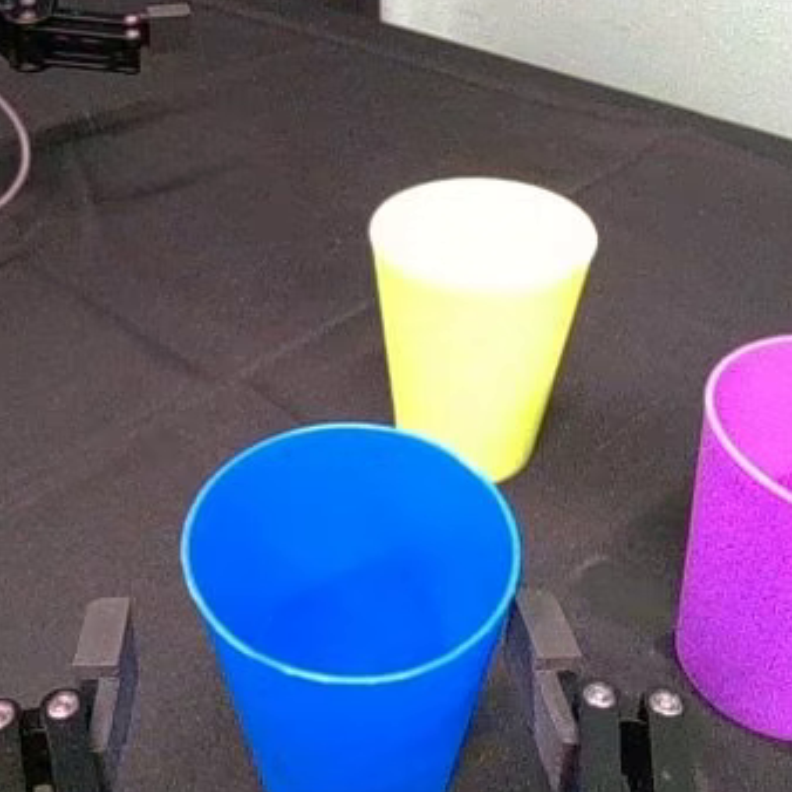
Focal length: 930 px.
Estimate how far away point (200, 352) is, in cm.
36.5
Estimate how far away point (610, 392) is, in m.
0.329
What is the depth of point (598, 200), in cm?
44.5
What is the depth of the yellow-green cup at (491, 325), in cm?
26.2
